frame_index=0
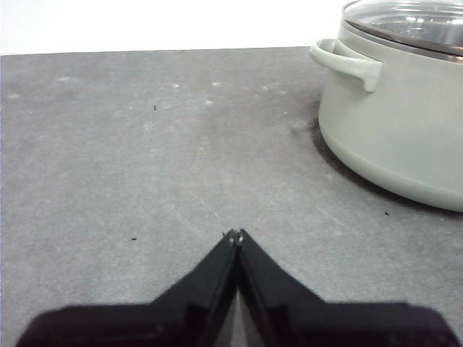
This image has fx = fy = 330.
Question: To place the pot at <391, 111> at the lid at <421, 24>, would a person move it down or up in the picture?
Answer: up

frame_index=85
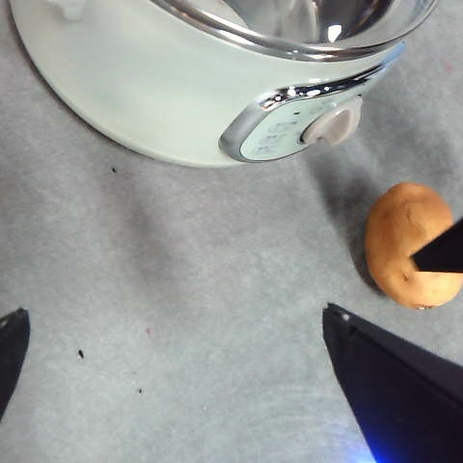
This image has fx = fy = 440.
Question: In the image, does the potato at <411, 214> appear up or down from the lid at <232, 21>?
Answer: down

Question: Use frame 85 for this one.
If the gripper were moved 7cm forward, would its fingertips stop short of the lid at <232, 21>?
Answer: yes

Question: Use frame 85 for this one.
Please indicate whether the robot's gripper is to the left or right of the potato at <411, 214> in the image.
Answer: left

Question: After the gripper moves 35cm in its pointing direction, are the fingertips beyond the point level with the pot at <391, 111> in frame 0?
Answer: yes

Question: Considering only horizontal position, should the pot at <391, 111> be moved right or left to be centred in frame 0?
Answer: left

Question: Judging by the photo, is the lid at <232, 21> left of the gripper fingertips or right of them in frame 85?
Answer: right

